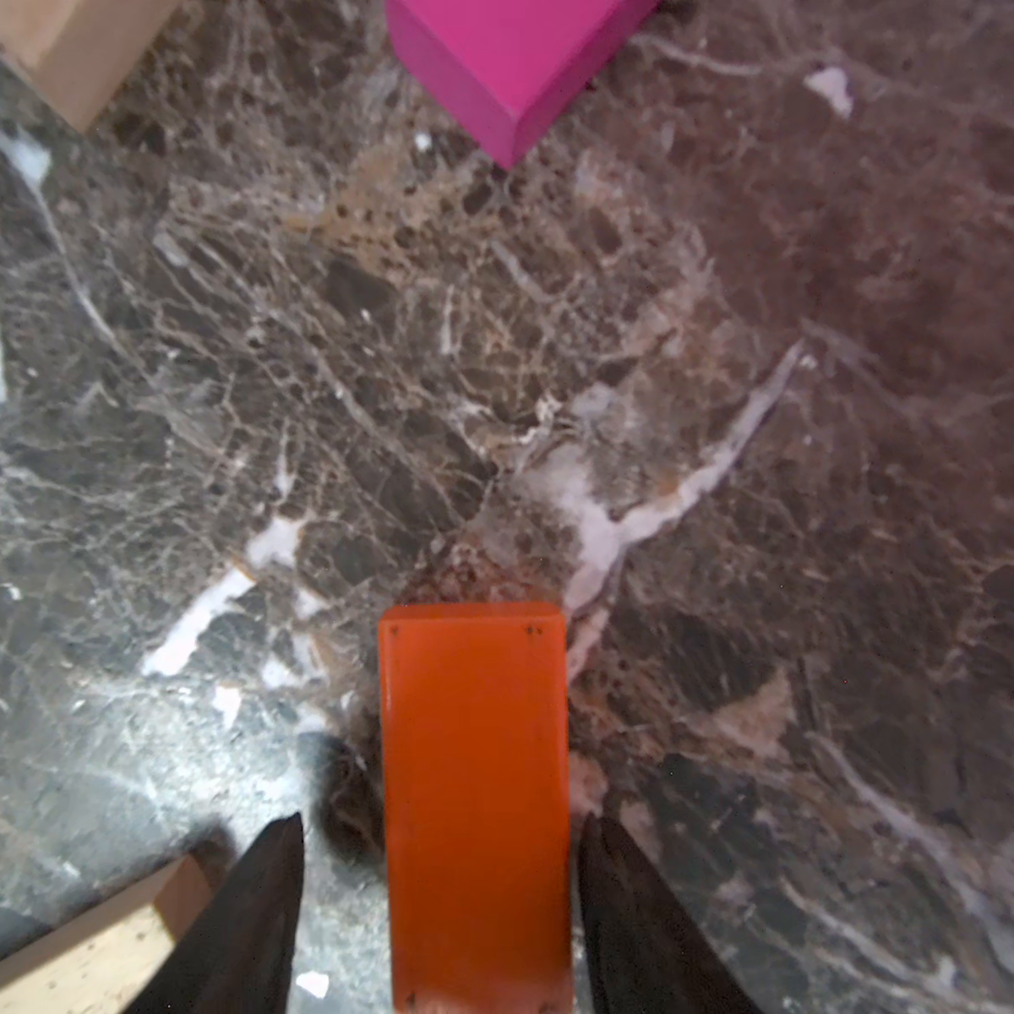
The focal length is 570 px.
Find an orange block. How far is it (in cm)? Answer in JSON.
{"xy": [474, 663], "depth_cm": 8.8}
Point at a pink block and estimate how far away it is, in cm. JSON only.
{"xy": [503, 57], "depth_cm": 8.4}
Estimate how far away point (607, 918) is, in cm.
8.0
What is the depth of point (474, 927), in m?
0.089
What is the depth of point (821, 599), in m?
0.100
